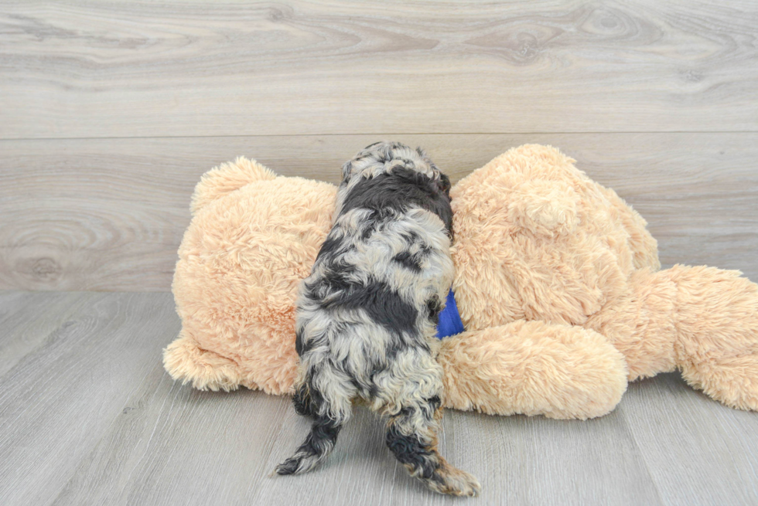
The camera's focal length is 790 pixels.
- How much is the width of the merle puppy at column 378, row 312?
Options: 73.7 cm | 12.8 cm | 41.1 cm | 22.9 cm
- 12.8 cm
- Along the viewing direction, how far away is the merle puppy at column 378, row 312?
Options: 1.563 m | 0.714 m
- 0.714 m
